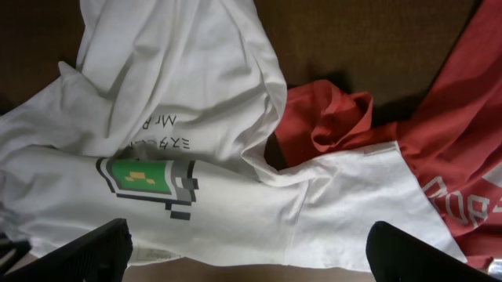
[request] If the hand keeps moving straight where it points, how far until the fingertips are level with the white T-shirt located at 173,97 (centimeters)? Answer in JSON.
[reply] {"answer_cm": 22.2}
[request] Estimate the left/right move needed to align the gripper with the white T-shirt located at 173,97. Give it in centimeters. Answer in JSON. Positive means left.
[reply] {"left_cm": 9.0}
